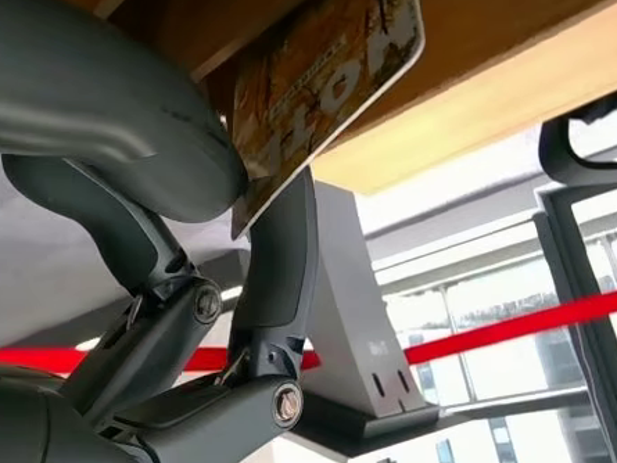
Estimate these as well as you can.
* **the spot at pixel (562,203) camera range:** 395.9 cm
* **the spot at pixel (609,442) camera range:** 368.0 cm
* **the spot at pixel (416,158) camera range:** 60.4 cm
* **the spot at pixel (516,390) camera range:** 431.0 cm
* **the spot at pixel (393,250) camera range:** 410.4 cm
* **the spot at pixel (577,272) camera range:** 391.7 cm
